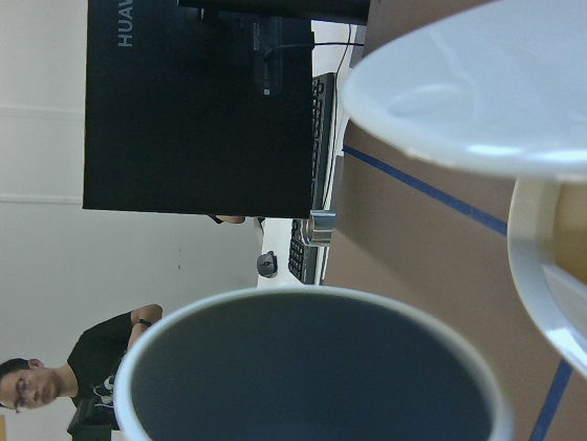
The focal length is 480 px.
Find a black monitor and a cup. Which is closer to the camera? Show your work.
Black monitor: pixel (200, 106), depth ≈ 66.2 cm
Cup: pixel (314, 400), depth ≈ 14.8 cm
Comparison: 14.8 < 66.2
Answer: cup
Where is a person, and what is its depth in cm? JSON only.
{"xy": [30, 383], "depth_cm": 187.1}
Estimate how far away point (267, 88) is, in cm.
69.3
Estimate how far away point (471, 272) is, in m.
0.418
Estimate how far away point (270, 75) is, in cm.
69.6
